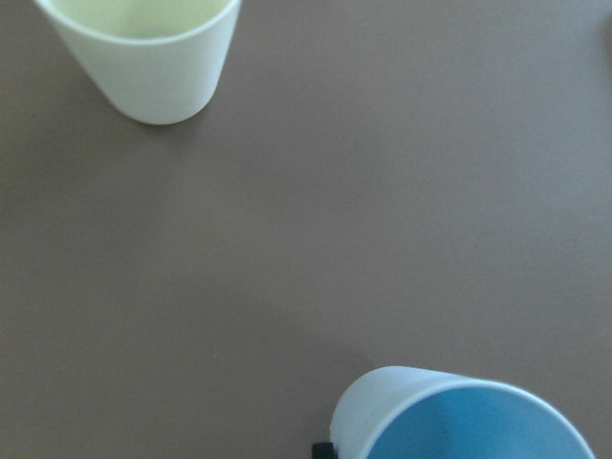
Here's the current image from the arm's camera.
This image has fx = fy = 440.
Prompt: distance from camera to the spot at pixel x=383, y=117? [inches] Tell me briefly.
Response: The range from the camera to the spot at pixel x=383, y=117 is 10.5 inches.

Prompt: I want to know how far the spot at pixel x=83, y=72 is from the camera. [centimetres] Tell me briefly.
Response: The z-distance from the camera to the spot at pixel x=83, y=72 is 23.4 centimetres.

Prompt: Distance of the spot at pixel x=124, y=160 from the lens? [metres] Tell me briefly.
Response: Seen from the camera, the spot at pixel x=124, y=160 lies at a depth of 0.229 metres.

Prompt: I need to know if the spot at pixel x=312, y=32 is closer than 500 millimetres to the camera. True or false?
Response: true

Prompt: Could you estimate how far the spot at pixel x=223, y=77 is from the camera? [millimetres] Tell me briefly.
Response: The camera is separated from the spot at pixel x=223, y=77 by 250 millimetres.

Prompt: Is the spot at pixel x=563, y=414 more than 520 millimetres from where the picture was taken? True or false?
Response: false

